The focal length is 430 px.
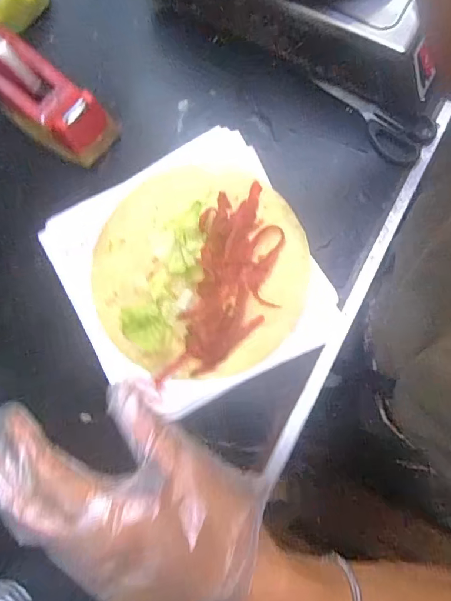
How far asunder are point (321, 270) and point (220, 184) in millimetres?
155

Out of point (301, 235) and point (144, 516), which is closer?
point (144, 516)

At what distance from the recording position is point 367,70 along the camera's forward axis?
0.46 metres

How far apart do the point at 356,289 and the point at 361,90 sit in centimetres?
23.8

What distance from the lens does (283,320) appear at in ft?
1.59

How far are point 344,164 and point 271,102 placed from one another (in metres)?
0.12

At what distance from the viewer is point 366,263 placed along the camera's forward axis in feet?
1.59

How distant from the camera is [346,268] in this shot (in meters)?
0.49

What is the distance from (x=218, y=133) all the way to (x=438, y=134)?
0.875ft

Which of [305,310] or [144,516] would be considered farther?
[305,310]

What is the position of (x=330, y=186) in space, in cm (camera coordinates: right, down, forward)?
(12.6, -13.8, 49.1)

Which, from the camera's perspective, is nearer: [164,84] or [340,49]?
[340,49]

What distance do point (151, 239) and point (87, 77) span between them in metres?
0.28

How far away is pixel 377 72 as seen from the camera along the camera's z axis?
45.6 cm

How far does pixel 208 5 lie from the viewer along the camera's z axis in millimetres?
459

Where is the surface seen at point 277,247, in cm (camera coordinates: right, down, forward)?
(6.2, -6.3, 49.1)

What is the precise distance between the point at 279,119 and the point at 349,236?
6.67 inches

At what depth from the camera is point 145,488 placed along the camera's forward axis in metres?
0.26

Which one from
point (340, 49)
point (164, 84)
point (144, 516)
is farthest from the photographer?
point (164, 84)

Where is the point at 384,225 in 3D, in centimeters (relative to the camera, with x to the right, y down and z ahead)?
(18.7, -8.9, 48.2)

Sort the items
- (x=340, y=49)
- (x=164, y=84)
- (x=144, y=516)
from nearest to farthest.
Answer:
(x=144, y=516)
(x=340, y=49)
(x=164, y=84)

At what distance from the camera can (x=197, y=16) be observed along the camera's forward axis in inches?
19.00

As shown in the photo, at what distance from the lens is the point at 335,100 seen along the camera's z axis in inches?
19.28
